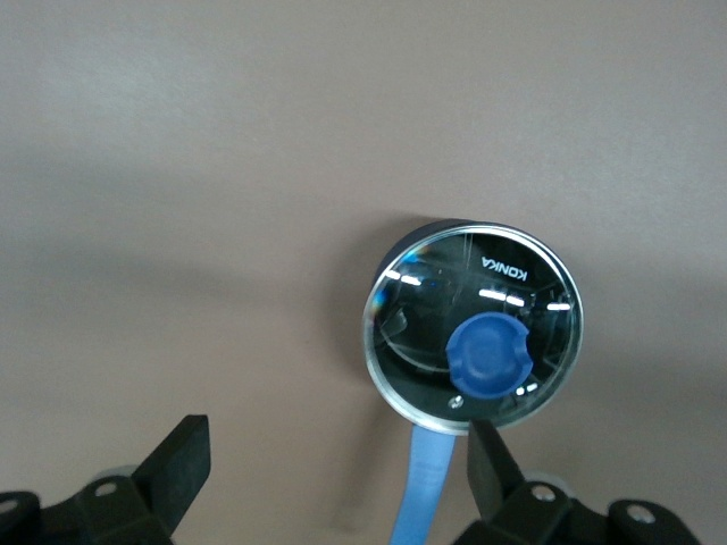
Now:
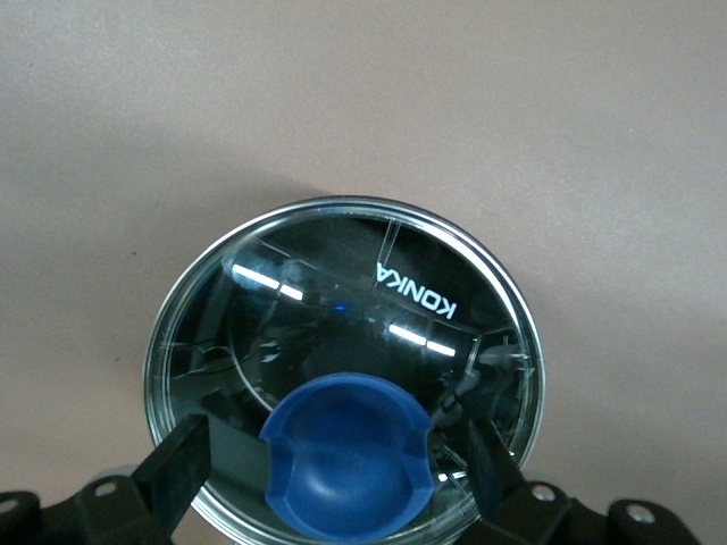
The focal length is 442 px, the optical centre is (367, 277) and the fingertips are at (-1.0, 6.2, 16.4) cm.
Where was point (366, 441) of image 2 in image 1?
[495, 348]
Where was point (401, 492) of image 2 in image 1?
[516, 368]
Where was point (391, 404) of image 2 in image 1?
[505, 328]
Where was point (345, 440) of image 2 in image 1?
[485, 347]
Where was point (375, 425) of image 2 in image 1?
[498, 340]
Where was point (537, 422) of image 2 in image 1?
[580, 344]
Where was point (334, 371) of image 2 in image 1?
[474, 314]
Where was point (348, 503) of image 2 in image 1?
[491, 380]
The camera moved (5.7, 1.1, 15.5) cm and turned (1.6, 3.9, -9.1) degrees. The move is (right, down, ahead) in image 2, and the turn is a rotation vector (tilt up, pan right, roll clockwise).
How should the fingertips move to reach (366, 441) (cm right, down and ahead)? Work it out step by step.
In image 1: (495, 348)
Lens distortion: small
Corrected for the turn = (495, 348) rotated by (-1.6, -3.9, 9.1) degrees = (450, 376)
Disparity in x = 450 - 366 = 84 px
Pixels from centre = 450 - 367 = 83 px
Depth = (focal length · move right - pixels from centre · move ahead) / disparity = (442 · 5.7 - 83 · 15.5) / 84 = (2519.4 - 1286.5) / 84 = 1232.9 / 84 = 14.7 cm
Right of the camera = (x - centre x) · depth / focal length = (366 - 367) · 14.7 / 442 = 0.0 cm
Down from the camera = (y - centre y) · depth / focal length = (441 - 277) · 14.7 / 442 = 5.5 cm
Offset = (right, down, depth) - fingertips = (0.0, 5.5, 14.7) - (-1.0, 6.2, 16.4) = (1.0, -0.7, -1.7) cm
Between the fingers? yes
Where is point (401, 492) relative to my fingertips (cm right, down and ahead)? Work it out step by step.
In image 1: (516, 368)
Lens distortion: small
Corrected for the turn = (516, 368) rotated by (-1.6, -3.9, 9.1) degrees = (467, 399)
Disparity in y = 399 - 492 = -93 px
Pixels from centre = 399 - 277 = 122 px
Depth = (focal length · move down - pixels from centre · move ahead) / disparity = (442 · 1.1 - 122 · 15.5) / (-93) = (486.2 - 1891) / (-93) = -1404.8 / (-93) = 15.1 cm
Right of the camera = (x - centre x) · depth / focal length = (401 - 367) · 15.1 / 442 = 1.2 cm
Down from the camera = (y - centre y) · depth / focal length = (492 - 277) · 15.1 / 442 = 7.3 cm
Offset = (right, down, depth) - fingertips = (1.2, 7.3, 15.1) - (-1.0, 6.2, 16.4) = (2.2, 1.1, -1.3) cm
Between the fingers? maybe
